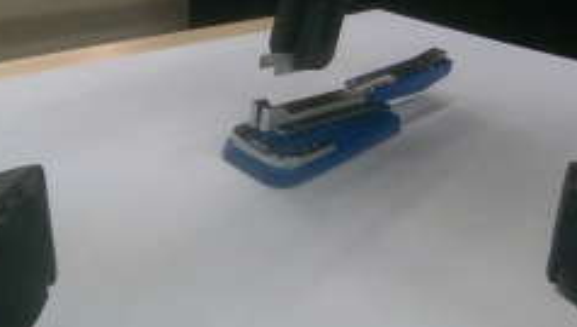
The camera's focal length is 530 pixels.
Estimate how far from the lens the opened stapler at (330,119) is.
33.5 cm
The point at (313,173) and the point at (44,98): how much farther off is the second one?
5.1 cm
what is distance of the point at (568,323) to the camera
23.5 cm
The point at (296,90) is further than the point at (275,219) by how much?
15.6 cm
Is the point at (141,192) in front of the point at (110,39), as seen from the camera? True or false?
True
how far is it the point at (44,98) to the opened stapler at (330,119)
20.5 cm
